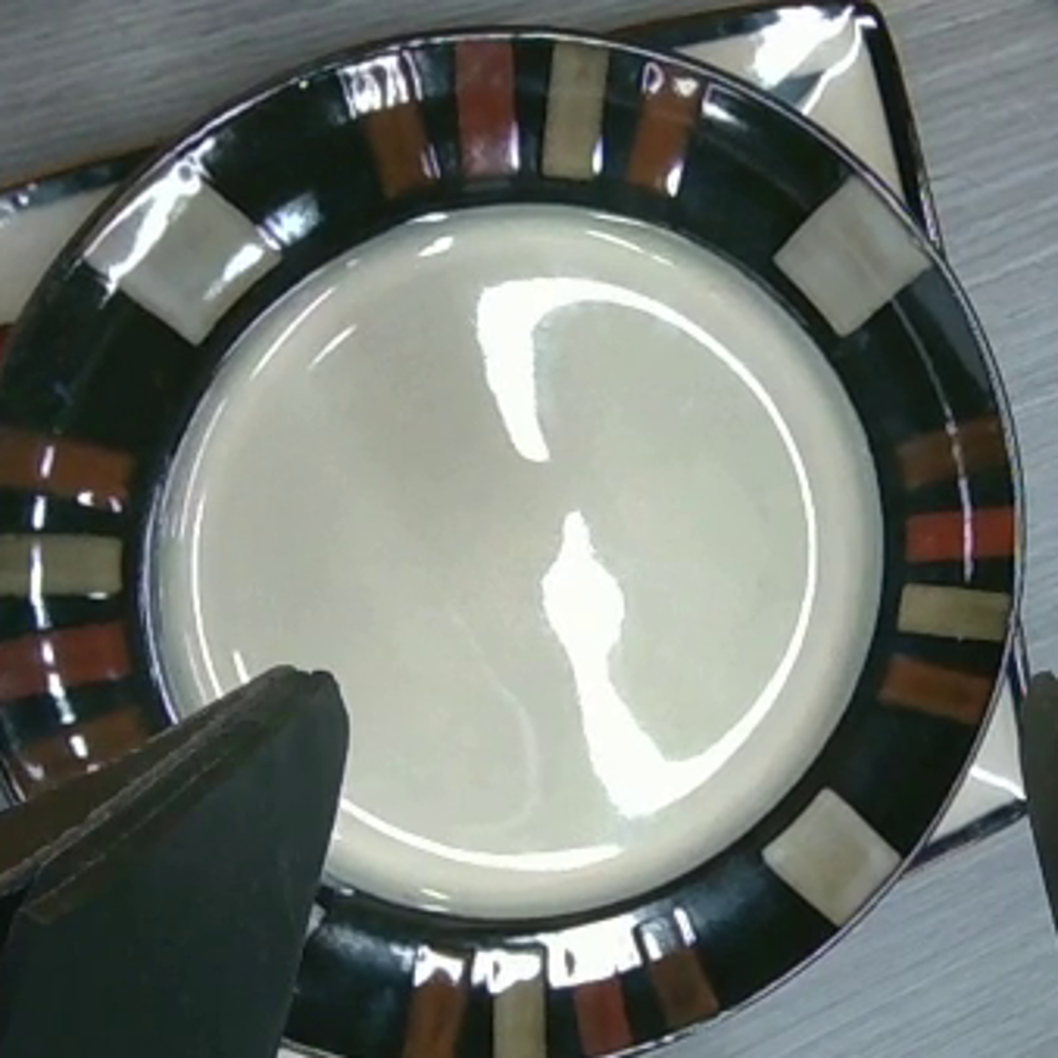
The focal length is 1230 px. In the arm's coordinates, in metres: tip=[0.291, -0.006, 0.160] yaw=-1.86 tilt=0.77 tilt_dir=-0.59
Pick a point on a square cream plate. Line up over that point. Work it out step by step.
Square cream plate: pixel (853, 76)
Spot straight below the gripper: (520, 543)
Gap right in the image ≈ 0.077 m
Gap up in the image ≈ 0.103 m
Image right, in the arm's axes = (cos(yaw), sin(yaw)) = (cos(-1.86), sin(-1.86)) = (-0.285, -0.958)
Image up, in the arm's axes = (-sin(yaw), cos(yaw)) = (0.958, -0.285)
Move = gap right · image right + gap up · image up = 0.077 · (-0.285, -0.958) + 0.103 · (0.958, -0.285) = (0.077, -0.103) m
Goal = tip + move = (0.291, -0.006) + (0.077, -0.103) = (0.368, -0.109) m
Distance to move = √(0.077² + (-0.103)²) = 0.129 m
Lined up before the move (within 0.02 m)? 0.129 ≥ 0.02, so no
